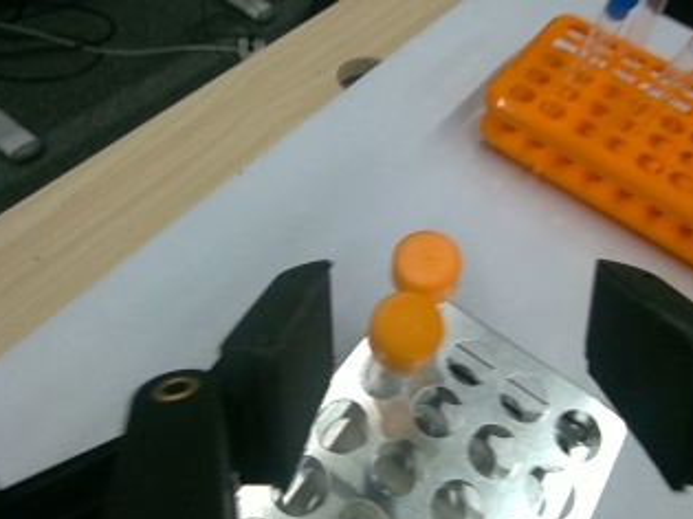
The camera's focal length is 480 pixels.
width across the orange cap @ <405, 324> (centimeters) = 2.0
